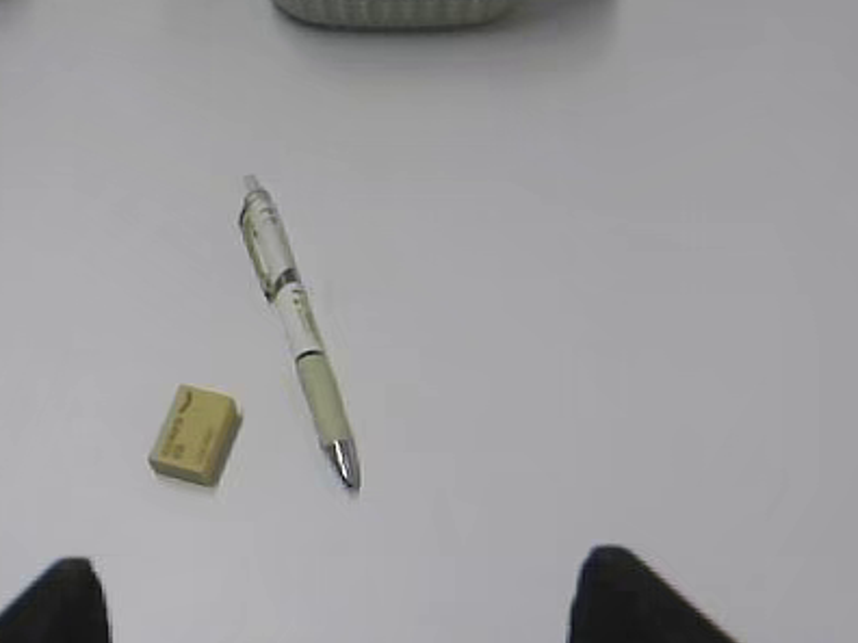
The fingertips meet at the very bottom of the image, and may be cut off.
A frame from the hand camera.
(1) Which sits nearest the claw tips: the eraser near [191, 447] or the pen near [269, 247]?
a: the pen
b: the eraser
Solution: b
